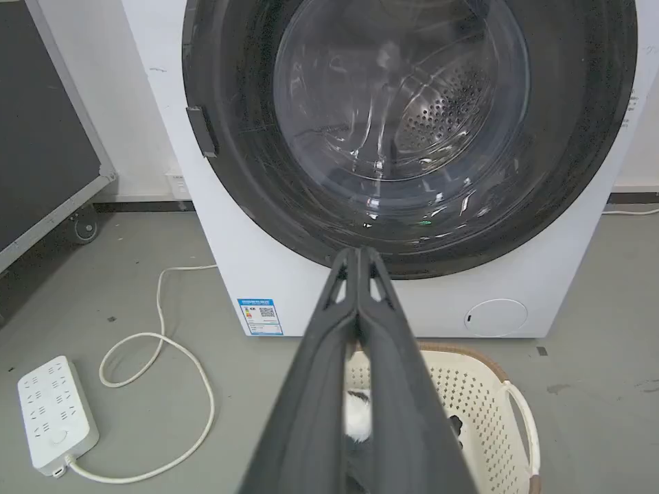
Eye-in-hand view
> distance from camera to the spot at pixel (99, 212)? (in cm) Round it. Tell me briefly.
It's 128 centimeters away.
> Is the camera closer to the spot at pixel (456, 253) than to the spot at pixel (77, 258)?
Yes
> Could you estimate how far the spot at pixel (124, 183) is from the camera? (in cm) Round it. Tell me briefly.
118 centimeters or so.
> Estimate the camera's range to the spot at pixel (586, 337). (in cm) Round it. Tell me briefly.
It's about 62 centimeters away.
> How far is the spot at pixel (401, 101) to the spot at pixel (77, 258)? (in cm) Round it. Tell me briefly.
They're about 111 centimeters apart.
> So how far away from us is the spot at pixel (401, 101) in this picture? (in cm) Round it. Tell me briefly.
Roughly 42 centimeters from the viewpoint.
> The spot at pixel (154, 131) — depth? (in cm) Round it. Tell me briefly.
Its depth is about 105 centimeters.
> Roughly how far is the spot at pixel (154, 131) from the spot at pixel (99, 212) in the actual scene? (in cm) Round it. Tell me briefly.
Just about 44 centimeters.
